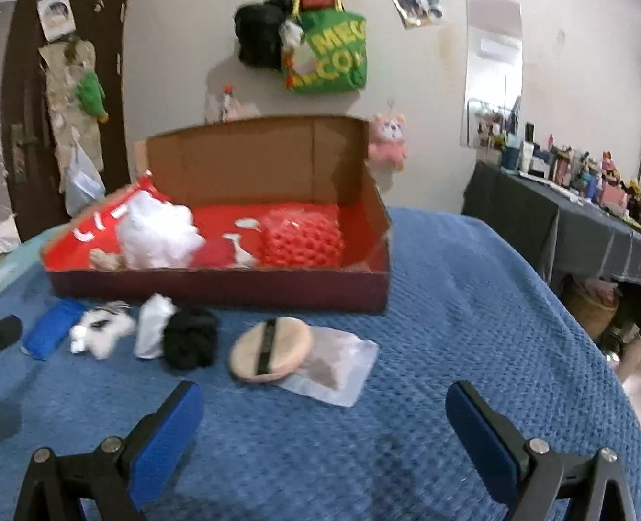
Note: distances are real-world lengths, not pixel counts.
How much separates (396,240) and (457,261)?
0.260 feet

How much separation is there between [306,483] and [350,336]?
10.0 cm

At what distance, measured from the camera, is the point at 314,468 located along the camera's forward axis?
4.48 inches

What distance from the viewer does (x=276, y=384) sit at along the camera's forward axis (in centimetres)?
16.0

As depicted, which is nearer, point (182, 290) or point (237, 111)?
point (182, 290)

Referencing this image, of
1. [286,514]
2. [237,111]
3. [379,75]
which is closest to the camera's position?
[286,514]

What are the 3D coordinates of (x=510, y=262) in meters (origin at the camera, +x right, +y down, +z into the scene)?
(0.227, -0.005, 0.299)

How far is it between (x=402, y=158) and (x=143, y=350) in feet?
4.045

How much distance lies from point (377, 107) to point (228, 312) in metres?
1.224

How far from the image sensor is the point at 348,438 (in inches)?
5.07

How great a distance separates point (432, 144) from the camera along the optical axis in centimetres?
119.6

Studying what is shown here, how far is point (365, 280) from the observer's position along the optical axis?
0.651ft

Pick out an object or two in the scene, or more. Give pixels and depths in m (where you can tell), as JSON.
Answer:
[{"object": "white fluffy toy", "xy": [100, 334], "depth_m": 0.179}, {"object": "white pouch", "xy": [152, 327], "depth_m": 0.182}, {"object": "round tan puff", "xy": [270, 347], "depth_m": 0.166}, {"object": "cardboard box", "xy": [245, 288], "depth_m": 0.209}, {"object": "clear plastic bag", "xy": [334, 365]}, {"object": "black fuzzy ball", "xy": [191, 338], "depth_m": 0.163}]

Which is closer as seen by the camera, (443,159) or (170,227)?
(170,227)

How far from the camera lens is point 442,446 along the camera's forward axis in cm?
11.9

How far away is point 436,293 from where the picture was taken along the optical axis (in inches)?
9.76

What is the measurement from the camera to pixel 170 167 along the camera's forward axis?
16.66 inches

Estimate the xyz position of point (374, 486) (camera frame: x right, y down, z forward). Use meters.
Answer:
(0.025, 0.102, 0.103)
